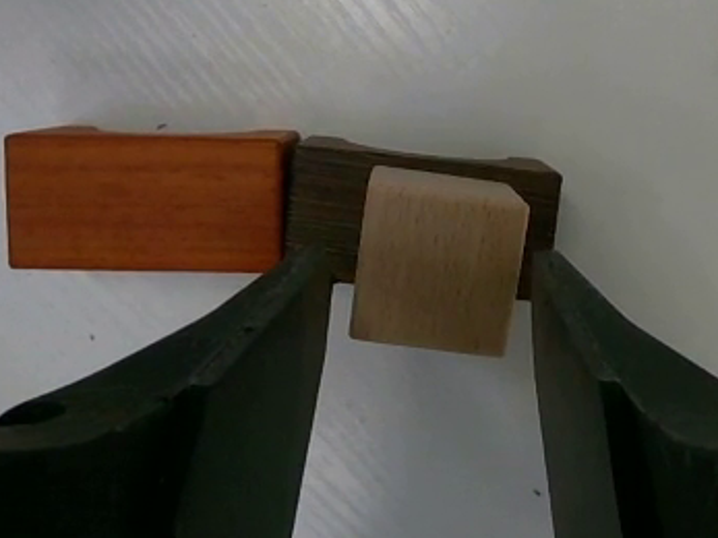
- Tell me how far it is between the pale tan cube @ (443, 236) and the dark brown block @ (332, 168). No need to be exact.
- roughly 4 cm
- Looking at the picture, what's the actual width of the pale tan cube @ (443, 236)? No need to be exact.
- roughly 3 cm
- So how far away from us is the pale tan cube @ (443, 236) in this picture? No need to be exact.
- roughly 15 cm
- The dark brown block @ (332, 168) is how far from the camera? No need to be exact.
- roughly 18 cm
